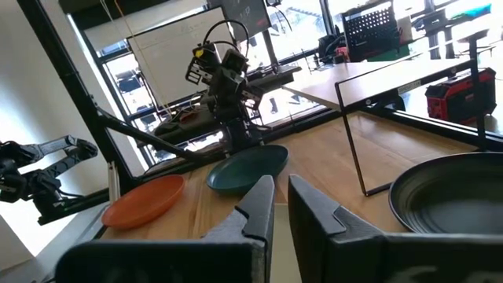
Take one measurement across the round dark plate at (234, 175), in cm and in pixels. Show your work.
Actual span ~ 19.2 cm
Opposite edges: (212, 188), (285, 148)
Span in the image = sqrt((285 - 212)**2 + (188 - 148)**2) = 83 px
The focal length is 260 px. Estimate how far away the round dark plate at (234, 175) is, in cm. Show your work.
Distance = focal length * actual span / span in the image = 260 * 19.2 / 83 = 60.1 cm
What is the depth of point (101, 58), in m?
2.747
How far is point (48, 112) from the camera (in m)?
2.185
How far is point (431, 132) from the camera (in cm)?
50.3
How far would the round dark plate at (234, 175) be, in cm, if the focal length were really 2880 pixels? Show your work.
Distance = focal length * actual span / span in the image = 2880 * 19.2 / 83 = 666.2 cm
